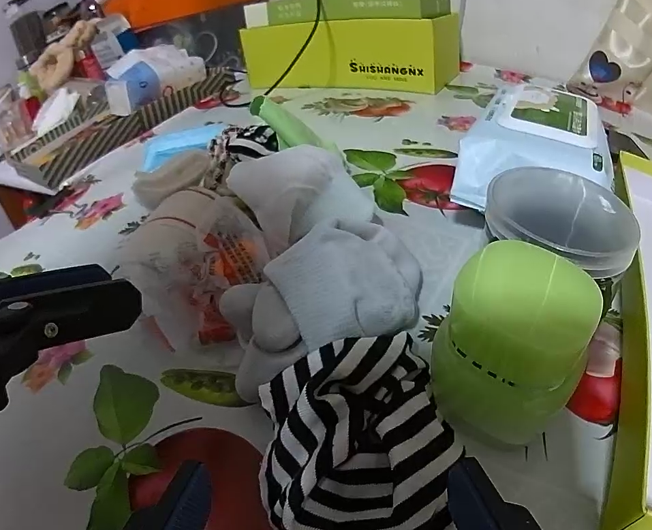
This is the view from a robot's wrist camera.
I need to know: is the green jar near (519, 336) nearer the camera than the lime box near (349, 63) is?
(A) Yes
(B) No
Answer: (A)
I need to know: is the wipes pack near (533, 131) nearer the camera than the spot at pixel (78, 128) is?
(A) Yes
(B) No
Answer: (A)
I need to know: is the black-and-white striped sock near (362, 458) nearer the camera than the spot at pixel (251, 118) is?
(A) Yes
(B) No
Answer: (A)
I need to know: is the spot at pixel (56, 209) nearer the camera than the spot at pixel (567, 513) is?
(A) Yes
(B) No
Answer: (B)
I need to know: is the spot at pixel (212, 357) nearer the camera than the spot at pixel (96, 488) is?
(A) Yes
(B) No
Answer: (B)
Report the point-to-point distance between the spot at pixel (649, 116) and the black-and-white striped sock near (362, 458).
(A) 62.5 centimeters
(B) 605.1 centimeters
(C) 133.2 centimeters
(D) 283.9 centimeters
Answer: (A)
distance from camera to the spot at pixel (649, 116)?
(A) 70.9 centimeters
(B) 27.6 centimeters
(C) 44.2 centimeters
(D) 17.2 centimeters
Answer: (C)
